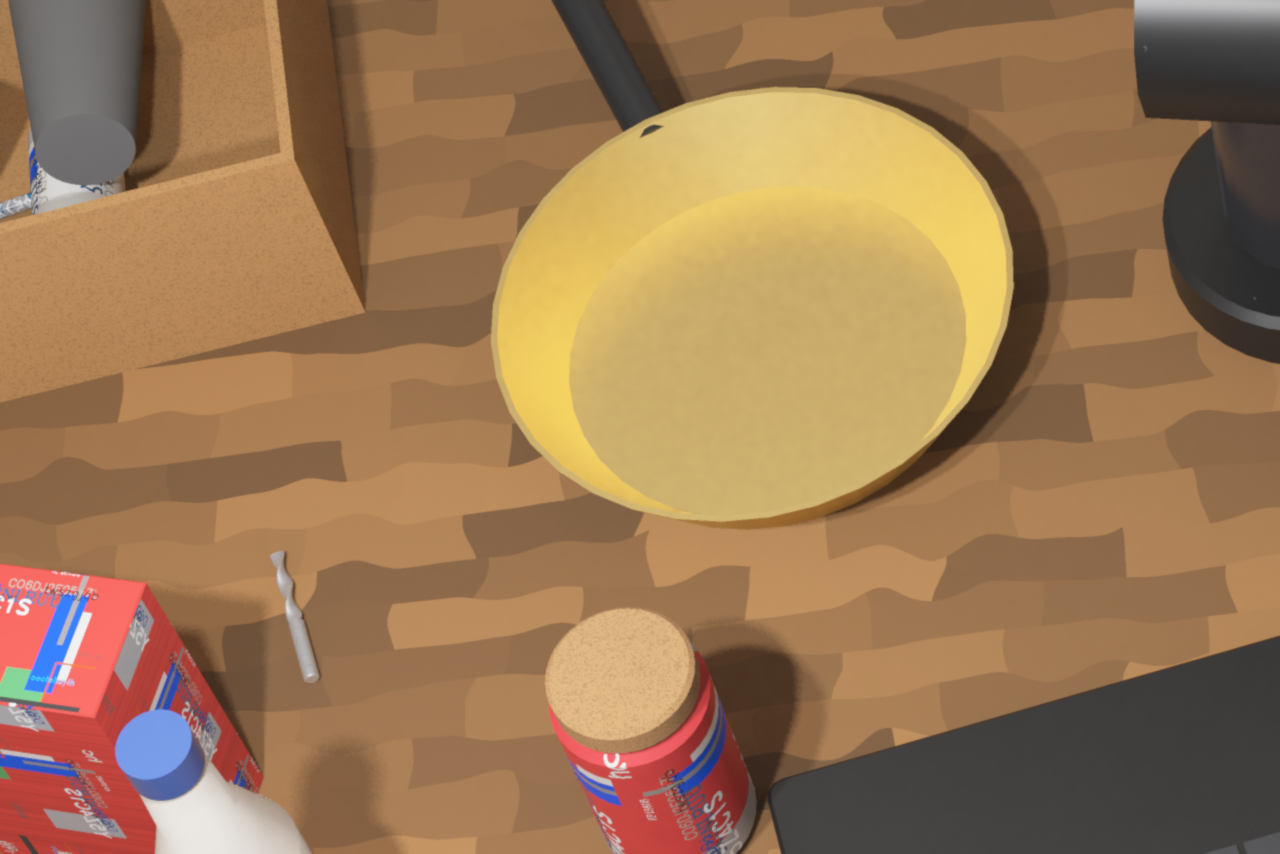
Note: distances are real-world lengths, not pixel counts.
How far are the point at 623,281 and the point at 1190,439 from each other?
28.4cm

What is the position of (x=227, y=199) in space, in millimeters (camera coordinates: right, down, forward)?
(-188, -104, 1780)

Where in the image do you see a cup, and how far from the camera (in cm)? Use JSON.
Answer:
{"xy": [81, 83], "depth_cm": 184.1}

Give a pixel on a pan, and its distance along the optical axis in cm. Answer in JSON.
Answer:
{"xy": [748, 298], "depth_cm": 181.2}

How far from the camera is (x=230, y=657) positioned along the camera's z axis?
1.766m

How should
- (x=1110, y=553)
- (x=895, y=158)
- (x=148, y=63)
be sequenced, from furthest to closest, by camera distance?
(x=148, y=63), (x=895, y=158), (x=1110, y=553)

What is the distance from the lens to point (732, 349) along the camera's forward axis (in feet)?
5.896

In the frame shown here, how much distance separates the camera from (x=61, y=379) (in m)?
1.870

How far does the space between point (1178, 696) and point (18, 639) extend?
0.482 meters

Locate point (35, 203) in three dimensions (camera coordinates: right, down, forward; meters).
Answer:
(-0.292, -0.108, 1.886)

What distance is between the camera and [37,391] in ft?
6.151

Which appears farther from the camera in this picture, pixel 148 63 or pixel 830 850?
pixel 148 63

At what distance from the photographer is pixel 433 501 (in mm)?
1790

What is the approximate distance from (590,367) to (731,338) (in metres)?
0.067

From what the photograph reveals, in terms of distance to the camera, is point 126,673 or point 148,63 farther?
point 148,63

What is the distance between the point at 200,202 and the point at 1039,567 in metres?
0.416

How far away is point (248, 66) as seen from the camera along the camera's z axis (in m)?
1.961

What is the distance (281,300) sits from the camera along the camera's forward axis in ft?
6.051

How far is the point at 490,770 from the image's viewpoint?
1.703 m
